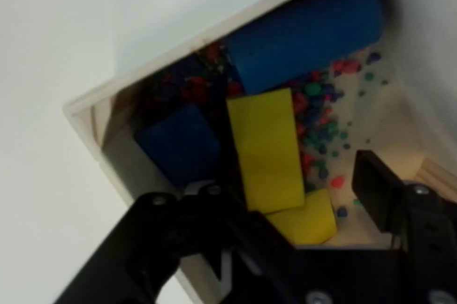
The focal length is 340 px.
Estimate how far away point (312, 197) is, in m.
0.171
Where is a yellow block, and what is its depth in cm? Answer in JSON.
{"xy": [260, 113], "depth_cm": 15.2}
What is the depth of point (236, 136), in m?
0.155
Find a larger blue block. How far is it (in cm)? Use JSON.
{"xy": [327, 23], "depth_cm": 13.1}
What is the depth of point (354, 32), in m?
0.133
